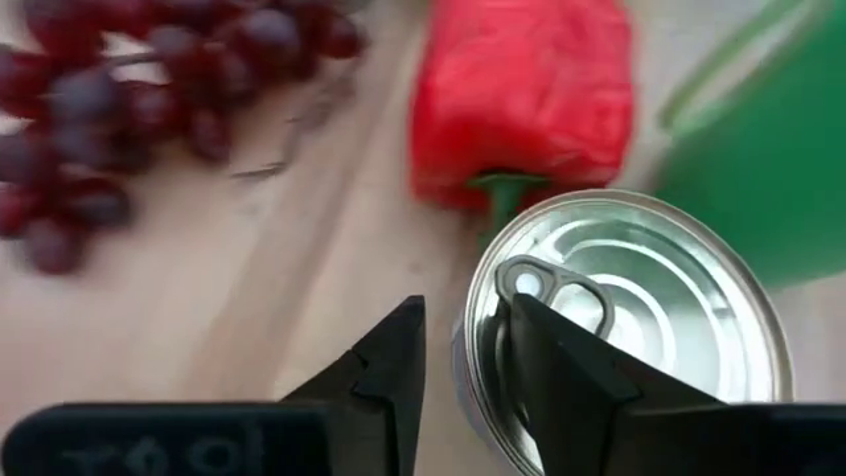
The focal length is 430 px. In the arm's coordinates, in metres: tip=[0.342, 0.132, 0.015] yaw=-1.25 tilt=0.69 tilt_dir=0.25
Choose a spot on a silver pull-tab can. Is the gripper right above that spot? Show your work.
Silver pull-tab can: pixel (635, 317)
Where the gripper would land: (466, 311)
Offset right in the image ≈ 0.043 m
Offset up in the image ≈ -0.002 m
Image right, in the arm's axes = (cos(yaw), sin(yaw)) = (cos(-1.25), sin(-1.25)) = (0.315, -0.949)
Image up, in the arm's axes = (-sin(yaw), cos(yaw)) = (0.949, 0.315)
Move = offset right × image right + offset up × image up = 0.043 × (0.315, -0.949) + (-0.002) × (0.949, 0.315) = (0.012, -0.041) m
New position = tip + move = (0.342, 0.132) + (0.012, -0.041) = (0.354, 0.091) m
Length of the move = √(0.012² + (-0.041)²) = 0.043 m
Lined up (within 0.02 m)? 0.043 ≥ 0.02, so no
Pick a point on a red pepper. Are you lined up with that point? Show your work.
Red pepper: pixel (521, 91)
Where the gripper would land: (466, 311)
Offset right in the image ≈ 0.011 m
Offset up in the image ≈ 0.050 m
Image right, in the arm's axes = (cos(yaw), sin(yaw)) = (cos(-1.25), sin(-1.25)) = (0.315, -0.949)
Image up, in the arm's axes = (-sin(yaw), cos(yaw)) = (0.949, 0.315)
Move = offset right × image right + offset up × image up = 0.011 × (0.315, -0.949) + 0.050 × (0.949, 0.315) = (0.051, 0.005) m
New position = tip + move = (0.342, 0.132) + (0.051, 0.005) = (0.393, 0.137) m
Length of the move = √(0.051² + 0.005²) = 0.051 m
Lined up (within 0.02 m)? 0.051 ≥ 0.02, so no
